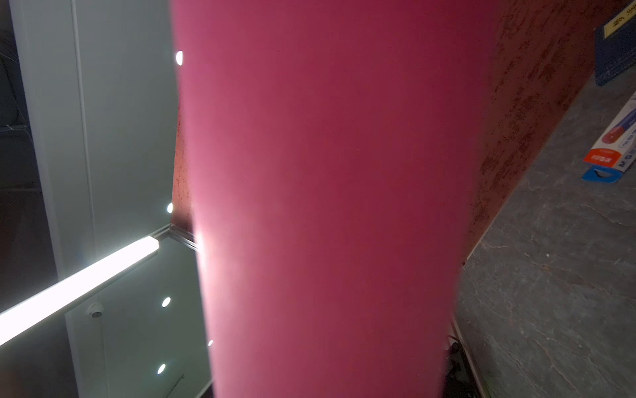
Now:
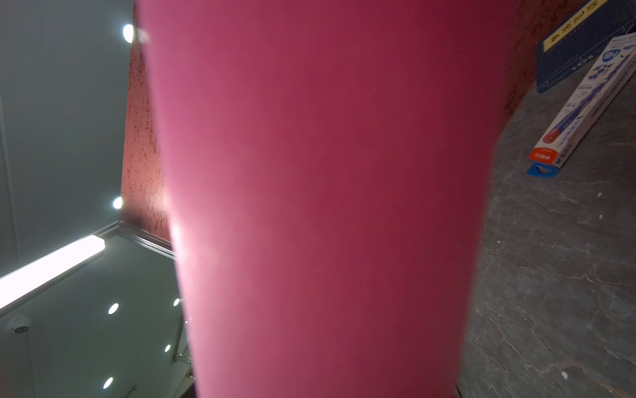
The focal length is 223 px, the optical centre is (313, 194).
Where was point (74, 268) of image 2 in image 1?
[134, 265]
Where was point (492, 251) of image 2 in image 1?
[540, 265]
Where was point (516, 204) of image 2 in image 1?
[569, 213]
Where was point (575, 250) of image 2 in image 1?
out of view
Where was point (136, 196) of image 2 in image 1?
[184, 203]
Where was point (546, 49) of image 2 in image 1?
[607, 34]
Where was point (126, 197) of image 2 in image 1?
[176, 203]
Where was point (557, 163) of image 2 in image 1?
[621, 166]
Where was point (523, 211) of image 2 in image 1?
[578, 221]
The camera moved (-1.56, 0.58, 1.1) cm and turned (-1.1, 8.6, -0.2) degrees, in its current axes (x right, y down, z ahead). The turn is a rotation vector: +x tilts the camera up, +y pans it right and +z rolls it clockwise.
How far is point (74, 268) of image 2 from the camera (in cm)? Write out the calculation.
Match in image 1: (134, 265)
Lens distortion: small
With the camera's turn undone = (134, 265) rotated by (1.1, -8.6, 0.2) degrees = (72, 270)
Disparity in x = 72 - 74 = -2 px, too small to triangulate
Depth by eye ≈ 58.9 cm
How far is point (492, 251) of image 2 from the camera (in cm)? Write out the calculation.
Match in image 1: (540, 265)
Lens distortion: small
With the camera's turn undone = (540, 265) rotated by (1.1, -8.6, 0.2) degrees = (479, 253)
Disparity in x = 479 - 492 = -13 px
Pixels from centre = 479 - 313 = 166 px
Depth = (focal length × move right - pixels from centre × move ahead) / disparity = (223 × (-1.56) - 166 × 1.1) / (-13) = (-347.88 - 182.6) / (-13) = -530.48 / (-13) = 40.8 cm
